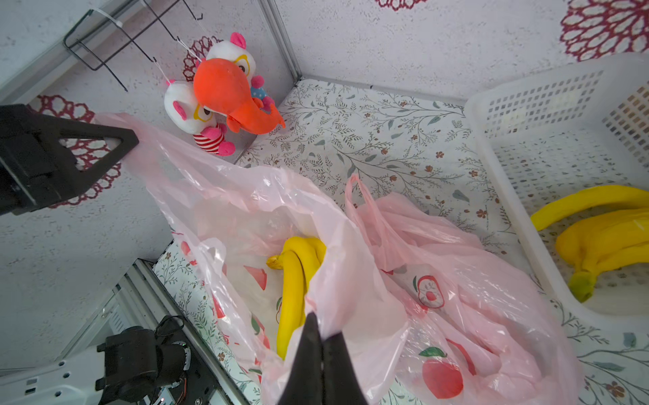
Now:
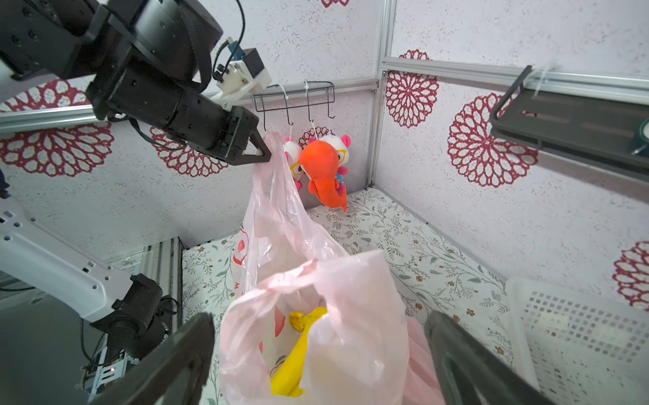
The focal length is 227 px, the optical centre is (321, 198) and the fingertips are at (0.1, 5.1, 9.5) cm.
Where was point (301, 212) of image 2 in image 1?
[227, 168]
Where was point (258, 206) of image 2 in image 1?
[171, 198]
